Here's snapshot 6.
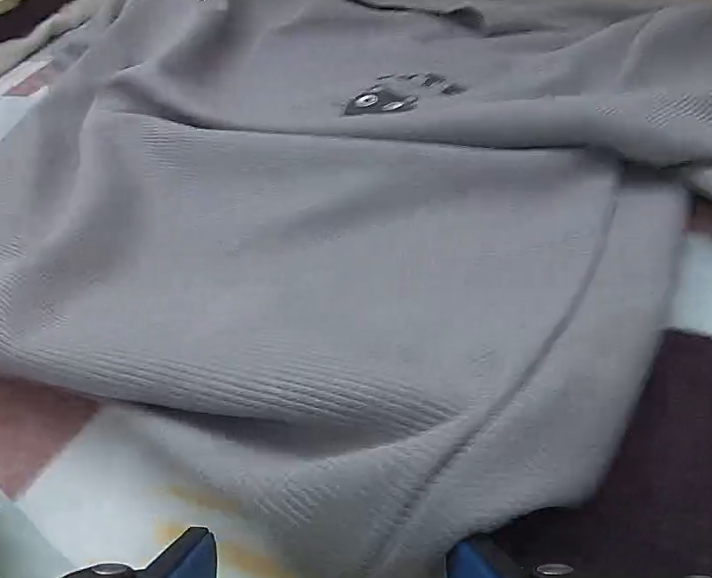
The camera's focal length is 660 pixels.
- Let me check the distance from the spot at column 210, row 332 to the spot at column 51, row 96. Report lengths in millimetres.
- The direct distance between the spot at column 210, row 332 and the spot at column 51, row 96 works out to 336 millimeters.
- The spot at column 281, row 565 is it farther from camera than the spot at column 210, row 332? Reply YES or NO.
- NO
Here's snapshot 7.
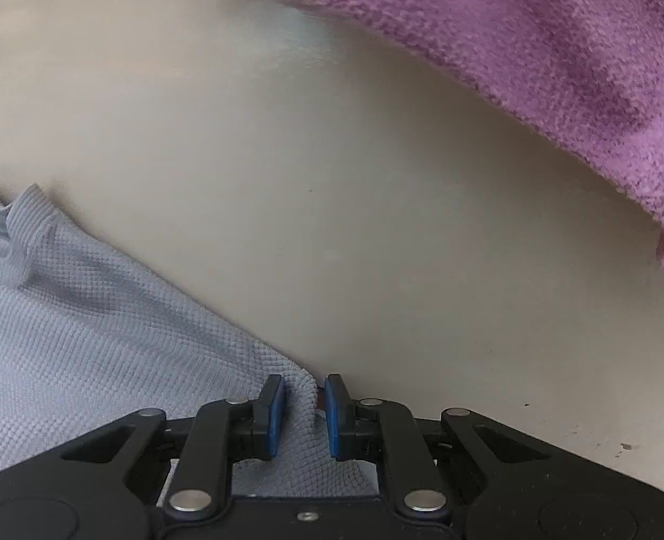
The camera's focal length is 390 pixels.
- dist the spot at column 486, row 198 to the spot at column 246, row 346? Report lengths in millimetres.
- Taking depth into account, the spot at column 486, row 198 and the spot at column 246, row 346 are 100 millimeters apart.
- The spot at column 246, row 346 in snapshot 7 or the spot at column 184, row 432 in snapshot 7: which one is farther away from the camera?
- From the camera's viewpoint, the farther of the spot at column 246, row 346 in snapshot 7 and the spot at column 184, row 432 in snapshot 7 is the spot at column 246, row 346 in snapshot 7.
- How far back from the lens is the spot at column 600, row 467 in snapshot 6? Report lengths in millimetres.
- The camera is separated from the spot at column 600, row 467 in snapshot 6 by 169 millimeters.
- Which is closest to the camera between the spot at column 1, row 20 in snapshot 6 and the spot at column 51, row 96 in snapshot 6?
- The nearer to the camera, of the spot at column 1, row 20 in snapshot 6 and the spot at column 51, row 96 in snapshot 6, is the spot at column 51, row 96 in snapshot 6.
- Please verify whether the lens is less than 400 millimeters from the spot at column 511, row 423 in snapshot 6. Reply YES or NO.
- YES
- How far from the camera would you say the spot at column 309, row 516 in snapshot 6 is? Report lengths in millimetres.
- The camera sees the spot at column 309, row 516 in snapshot 6 at a depth of 148 millimeters.
